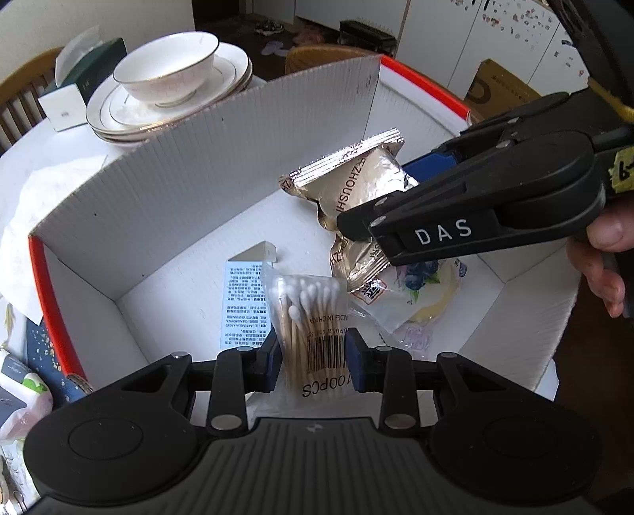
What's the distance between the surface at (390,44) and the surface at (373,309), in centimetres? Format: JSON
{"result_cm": 191.8}

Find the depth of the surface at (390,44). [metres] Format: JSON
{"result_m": 1.422}

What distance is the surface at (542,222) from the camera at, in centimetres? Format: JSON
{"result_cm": 6.4}

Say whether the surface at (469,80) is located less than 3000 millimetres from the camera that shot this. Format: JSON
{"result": true}

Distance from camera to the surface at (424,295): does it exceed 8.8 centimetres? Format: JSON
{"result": true}

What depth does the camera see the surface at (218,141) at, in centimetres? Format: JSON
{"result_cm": 16.8}

